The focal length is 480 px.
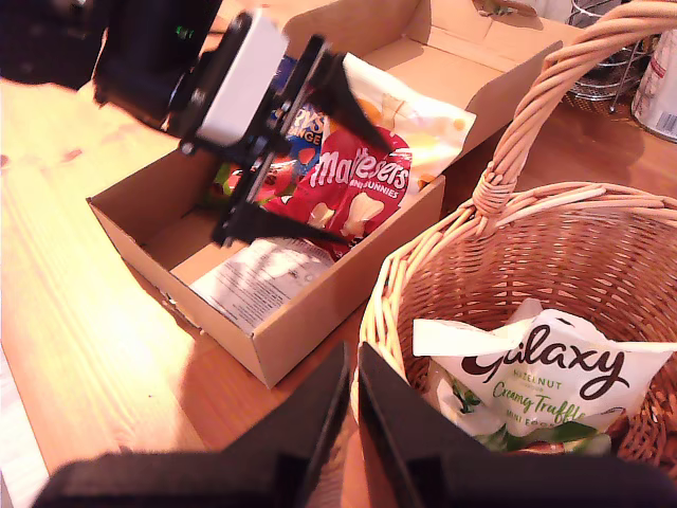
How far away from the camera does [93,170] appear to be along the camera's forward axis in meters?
0.518

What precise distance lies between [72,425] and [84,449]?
2.1 cm

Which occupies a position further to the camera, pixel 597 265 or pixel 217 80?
pixel 597 265

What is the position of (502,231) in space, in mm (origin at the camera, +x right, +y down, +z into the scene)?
(92, -15, 281)

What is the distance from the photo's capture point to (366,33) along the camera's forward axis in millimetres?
506

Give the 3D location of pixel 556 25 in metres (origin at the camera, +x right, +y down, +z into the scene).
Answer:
(0.223, -0.244, 0.508)

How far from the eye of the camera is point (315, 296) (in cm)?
30.9

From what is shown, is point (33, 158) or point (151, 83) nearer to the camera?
point (151, 83)

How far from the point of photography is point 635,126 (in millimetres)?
511

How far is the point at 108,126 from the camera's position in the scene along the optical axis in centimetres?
57.2

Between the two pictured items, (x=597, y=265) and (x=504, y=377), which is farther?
(x=597, y=265)

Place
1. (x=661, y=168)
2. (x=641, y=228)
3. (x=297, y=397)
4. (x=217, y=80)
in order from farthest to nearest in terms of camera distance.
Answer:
(x=661, y=168) → (x=641, y=228) → (x=217, y=80) → (x=297, y=397)

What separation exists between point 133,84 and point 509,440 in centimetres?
26.6

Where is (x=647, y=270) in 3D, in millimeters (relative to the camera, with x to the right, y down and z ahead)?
(183, 8, 292)

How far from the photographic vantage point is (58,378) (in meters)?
0.355

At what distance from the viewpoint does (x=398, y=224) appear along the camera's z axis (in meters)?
0.355

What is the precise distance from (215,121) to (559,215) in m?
0.197

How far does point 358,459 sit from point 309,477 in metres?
0.250

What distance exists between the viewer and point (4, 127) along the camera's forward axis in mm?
584

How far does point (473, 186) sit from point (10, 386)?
1.389 feet

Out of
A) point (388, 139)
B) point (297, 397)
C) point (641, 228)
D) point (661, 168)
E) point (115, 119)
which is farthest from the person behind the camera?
point (115, 119)

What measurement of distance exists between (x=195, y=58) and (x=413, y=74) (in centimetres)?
31.5

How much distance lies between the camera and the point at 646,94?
1.589 feet
